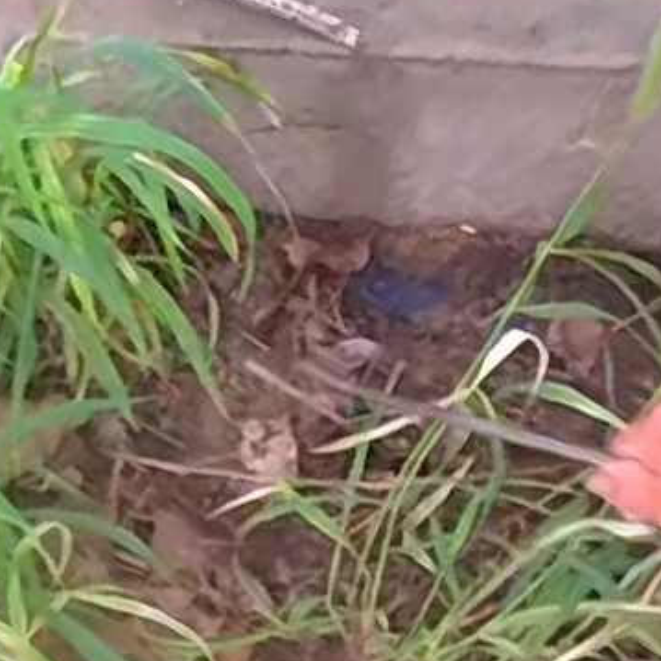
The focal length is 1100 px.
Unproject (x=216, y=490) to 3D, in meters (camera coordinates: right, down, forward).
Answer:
(-0.067, 0.094, 0.643)

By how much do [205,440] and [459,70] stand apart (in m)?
0.267

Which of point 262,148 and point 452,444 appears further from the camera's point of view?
point 262,148

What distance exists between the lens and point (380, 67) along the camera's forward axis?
2.133 feet

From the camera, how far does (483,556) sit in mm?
613

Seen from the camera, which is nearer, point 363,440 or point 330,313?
point 363,440

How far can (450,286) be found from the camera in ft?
2.348

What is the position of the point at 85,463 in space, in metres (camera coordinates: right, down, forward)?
(-0.148, 0.080, 0.660)

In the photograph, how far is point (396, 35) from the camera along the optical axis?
659 millimetres

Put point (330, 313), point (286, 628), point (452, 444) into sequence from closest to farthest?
point (286, 628) < point (452, 444) < point (330, 313)

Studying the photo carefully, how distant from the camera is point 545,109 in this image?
0.648 metres

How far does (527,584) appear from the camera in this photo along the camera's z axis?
600 mm

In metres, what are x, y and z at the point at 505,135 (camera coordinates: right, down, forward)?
(0.105, -0.117, 0.669)

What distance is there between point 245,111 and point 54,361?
0.649 ft

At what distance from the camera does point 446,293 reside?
2.328ft

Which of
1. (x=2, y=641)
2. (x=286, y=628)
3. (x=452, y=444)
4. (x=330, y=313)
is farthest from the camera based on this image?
(x=330, y=313)

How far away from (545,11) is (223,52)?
0.197 m

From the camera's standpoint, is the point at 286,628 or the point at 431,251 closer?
the point at 286,628

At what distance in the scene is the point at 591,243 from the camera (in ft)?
2.432

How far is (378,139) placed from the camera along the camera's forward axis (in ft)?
2.276

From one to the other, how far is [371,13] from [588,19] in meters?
0.130

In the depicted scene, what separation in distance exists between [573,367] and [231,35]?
0.952 ft

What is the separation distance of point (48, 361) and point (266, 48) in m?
0.234
